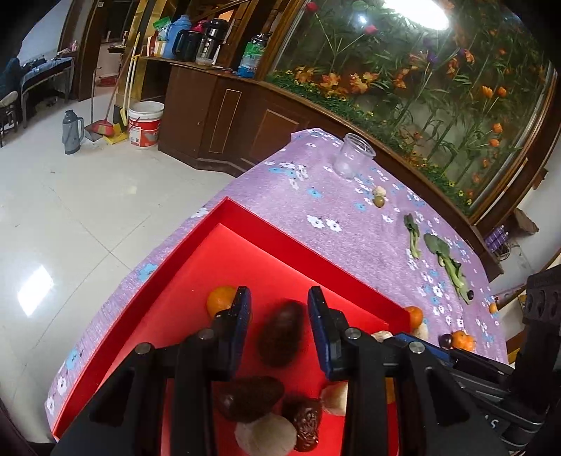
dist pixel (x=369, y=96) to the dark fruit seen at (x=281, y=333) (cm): 135.6
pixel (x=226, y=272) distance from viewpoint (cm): 17.8
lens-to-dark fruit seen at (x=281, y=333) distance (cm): 16.4
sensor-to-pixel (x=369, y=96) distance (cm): 101.3
